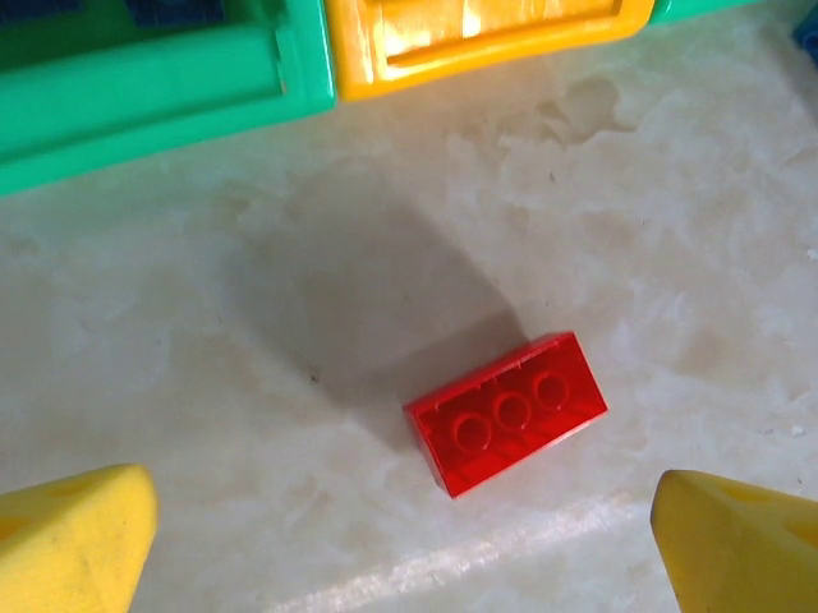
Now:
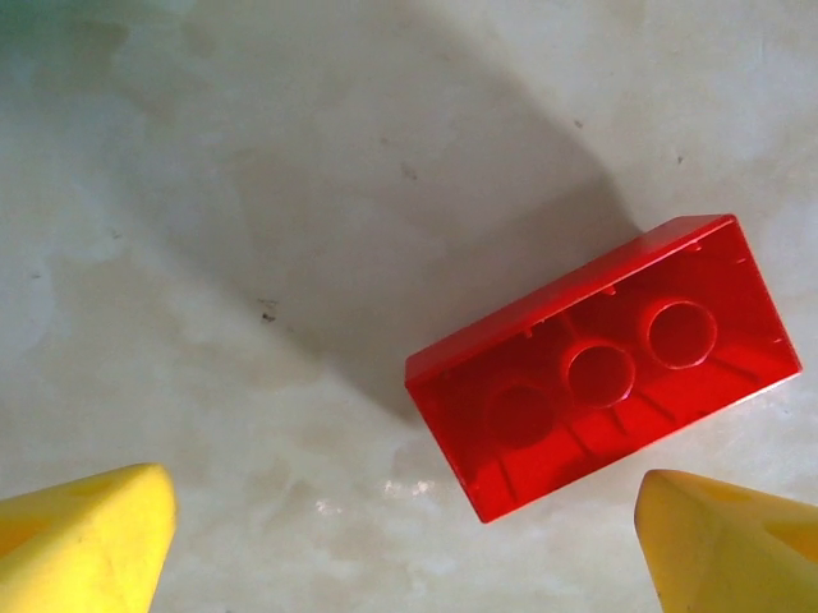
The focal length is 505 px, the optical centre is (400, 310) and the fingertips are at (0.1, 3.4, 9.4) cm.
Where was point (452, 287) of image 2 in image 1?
[428, 366]
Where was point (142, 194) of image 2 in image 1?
[243, 297]
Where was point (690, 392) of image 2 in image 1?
[557, 423]
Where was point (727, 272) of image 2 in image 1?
[572, 360]
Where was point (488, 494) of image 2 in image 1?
[455, 480]
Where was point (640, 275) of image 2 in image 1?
[532, 359]
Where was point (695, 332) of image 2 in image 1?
[558, 390]
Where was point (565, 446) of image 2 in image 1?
[495, 453]
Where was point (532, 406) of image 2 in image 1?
[478, 429]
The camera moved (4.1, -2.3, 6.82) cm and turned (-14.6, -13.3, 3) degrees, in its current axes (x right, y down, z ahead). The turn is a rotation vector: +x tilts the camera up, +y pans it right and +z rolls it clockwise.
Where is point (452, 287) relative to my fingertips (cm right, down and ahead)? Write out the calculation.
Same point in image 1: (428, 366)
Lens distortion: small
With the camera's turn undone = (428, 366) rotated by (14.6, 13.3, -3) degrees = (550, 231)
Shift in x = 550 - 452 = 98 px
Pixels from centre = 550 - 400 = 150 px
Depth = (focal length * move right - pixels from centre * move ahead) / shift = (505 * 4.1 - 150 * 6.82) / 98 = (2070.5 - 1023) / 98 = 1047.5 / 98 = 10.7 cm
Right of the camera = (x - centre x) * depth / focal length = (452 - 400) * 10.7 / 505 = 1.1 cm
Down from the camera = (y - centre y) * depth / focal length = (287 - 310) * 10.7 / 505 = -0.5 cm
From the fingertips = (right, down, depth) - fingertips = (1.1, -0.5, 10.7) - (0.1, 3.4, 9.4) = (1.0, -3.9, 1.3) cm
Is that point where the fingertips would close? no
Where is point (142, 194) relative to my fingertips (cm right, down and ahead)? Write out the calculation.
Same point in image 1: (243, 297)
Lens distortion: small
With the camera's turn undone = (243, 297) rotated by (14.6, 13.3, -3) degrees = (358, 173)
Shift in x = 358 - 142 = 216 px
Pixels from centre = 358 - 400 = -42 px
Depth = (focal length * move right - pixels from centre * move ahead) / shift = (505 * 4.1 - (-42) * 6.82) / 216 = (2070.5 - (-286.44)) / 216 = 2356.94 / 216 = 10.9 cm
Right of the camera = (x - centre x) * depth / focal length = (142 - 400) * 10.9 / 505 = -5.6 cm
Down from the camera = (y - centre y) * depth / focal length = (194 - 310) * 10.9 / 505 = -2.5 cm
From the fingertips = (right, down, depth) - fingertips = (-5.6, -2.5, 10.9) - (0.1, 3.4, 9.4) = (-5.7, -5.9, 1.5) cm
Is that point where the fingertips would close? no
